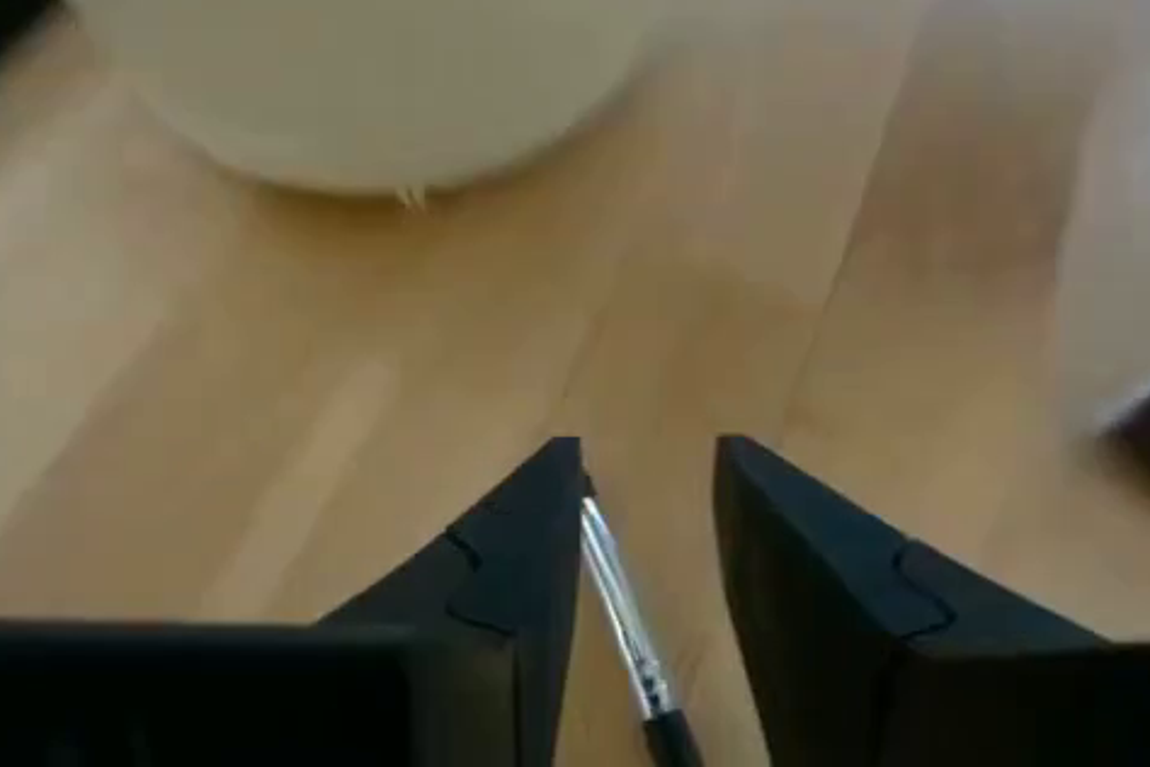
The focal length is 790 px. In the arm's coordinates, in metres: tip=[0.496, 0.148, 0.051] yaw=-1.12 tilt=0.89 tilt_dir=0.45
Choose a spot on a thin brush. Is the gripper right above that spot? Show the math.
Thin brush: at (624, 617)
Going straight down, the gripper lands at: (613, 565)
Offset right in the image: about 0.001 m
Offset up in the image: about -0.009 m
Image right, in the arm's axes = (cos(yaw), sin(yaw)) = (cos(-1.12), sin(-1.12)) = (0.436, -0.900)
Image up, in the arm's axes = (-sin(yaw), cos(yaw)) = (0.900, 0.436)
Move = offset right * image right + offset up * image up = 0.001 * (0.436, -0.900) + (-0.009) * (0.900, 0.436) = (-0.008, -0.005) m
New position = tip + move = (0.496, 0.148) + (-0.008, -0.005) = (0.488, 0.143) m
Distance to move = sqrt((-0.008)^2 + (-0.005)^2) = 0.009 m
Lined up (within 0.02 m)? 0.009 < 0.02, so yes
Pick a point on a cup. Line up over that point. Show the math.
Cup: at (382, 40)
Going straight down, the gripper lands at: (613, 565)
Offset right in the image: about -0.044 m
Offset up in the image: about 0.084 m
Image right, in the arm's axes = (cos(yaw), sin(yaw)) = (cos(-1.12), sin(-1.12)) = (0.436, -0.900)
Image up, in the arm's axes = (-sin(yaw), cos(yaw)) = (0.900, 0.436)
Move = offset right * image right + offset up * image up = -0.044 * (0.436, -0.900) + 0.084 * (0.900, 0.436) = (0.056, 0.076) m
New position = tip + move = (0.496, 0.148) + (0.056, 0.076) = (0.552, 0.224) m
Distance to move = sqrt(0.056^2 + 0.076^2) = 0.094 m
Lined up before moving (within 0.02 m)? 0.094 >= 0.02, so no
